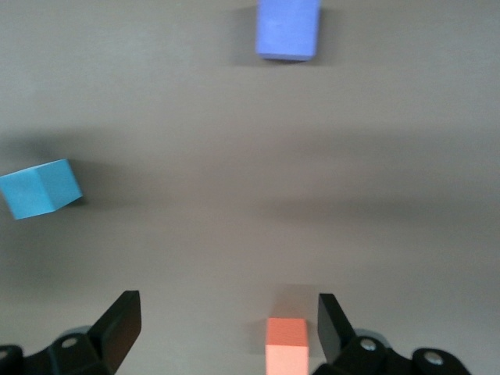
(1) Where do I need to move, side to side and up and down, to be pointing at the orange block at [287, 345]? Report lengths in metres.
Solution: 0.06 m right, 0.20 m down
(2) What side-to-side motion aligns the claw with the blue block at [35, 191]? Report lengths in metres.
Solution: 0.27 m left
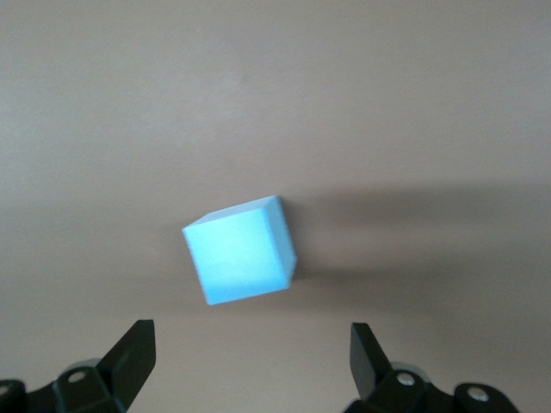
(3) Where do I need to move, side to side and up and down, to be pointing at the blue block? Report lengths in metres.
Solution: 0.01 m left, 0.03 m up
